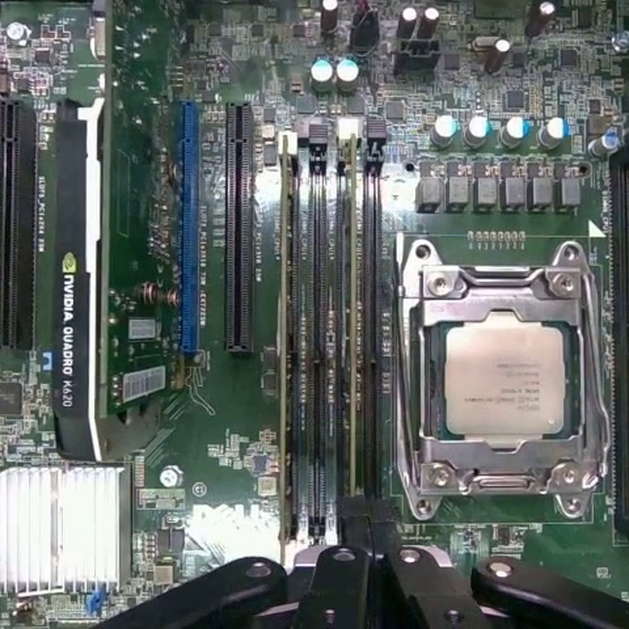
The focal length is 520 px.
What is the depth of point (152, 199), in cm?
15.0
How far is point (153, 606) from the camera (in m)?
0.094
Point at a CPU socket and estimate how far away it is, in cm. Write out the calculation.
Position in the image: (499, 406)
Edge pixels: (501, 268), (503, 495)
Size in the image = √((503 − 501)² + (495 − 268)²) = 227 px
Real size ≈ 8.2 cm
Distance from the camera = focal length × real size / size in the image = 520 × 8.2 / 227 = 18.8 cm
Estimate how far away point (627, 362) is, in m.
0.192
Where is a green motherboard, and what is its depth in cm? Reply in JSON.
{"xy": [254, 254], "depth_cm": 19.2}
